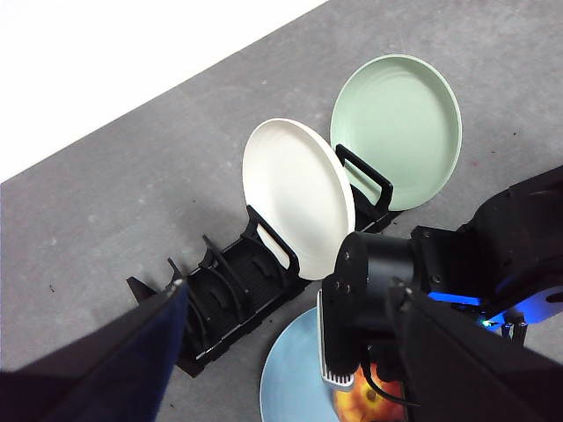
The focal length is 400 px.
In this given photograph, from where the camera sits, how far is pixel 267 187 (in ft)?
1.76

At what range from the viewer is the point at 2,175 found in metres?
0.72

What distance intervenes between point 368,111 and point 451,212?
186 millimetres

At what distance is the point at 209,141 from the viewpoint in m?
0.72

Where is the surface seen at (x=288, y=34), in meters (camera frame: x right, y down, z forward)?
(0.002, -0.388, 0.878)

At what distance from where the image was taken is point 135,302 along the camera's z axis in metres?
0.55

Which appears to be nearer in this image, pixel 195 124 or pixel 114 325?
pixel 114 325

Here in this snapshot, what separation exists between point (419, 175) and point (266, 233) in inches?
8.43

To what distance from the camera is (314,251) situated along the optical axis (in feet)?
1.63

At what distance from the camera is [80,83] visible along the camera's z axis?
2.325 feet

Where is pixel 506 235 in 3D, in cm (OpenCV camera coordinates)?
(11.9, 1.3, 21.9)

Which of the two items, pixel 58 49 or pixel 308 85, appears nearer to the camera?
pixel 58 49

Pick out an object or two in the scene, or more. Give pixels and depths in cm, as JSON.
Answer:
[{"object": "cream-white plate", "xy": [299, 198], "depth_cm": 50.0}, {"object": "sage-green plate", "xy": [396, 132], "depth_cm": 54.4}, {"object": "rack", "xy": [230, 291], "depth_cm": 51.6}]

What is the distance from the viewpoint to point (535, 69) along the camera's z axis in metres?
0.71

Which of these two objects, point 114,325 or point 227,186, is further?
point 227,186

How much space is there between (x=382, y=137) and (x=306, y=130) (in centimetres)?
17.8

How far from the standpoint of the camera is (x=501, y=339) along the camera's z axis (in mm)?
89

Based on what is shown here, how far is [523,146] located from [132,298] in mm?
620
